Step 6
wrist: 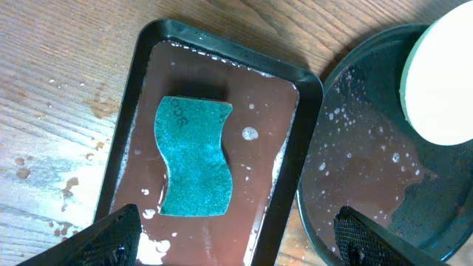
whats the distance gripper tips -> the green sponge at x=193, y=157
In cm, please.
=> Around 14.2 centimeters.
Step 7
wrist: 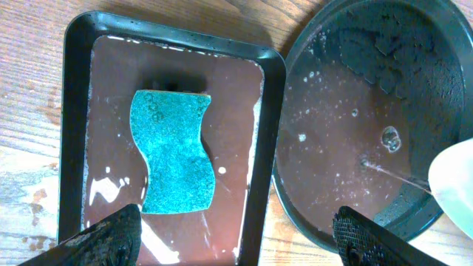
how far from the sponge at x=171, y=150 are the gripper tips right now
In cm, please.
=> Around 14.0 centimeters.
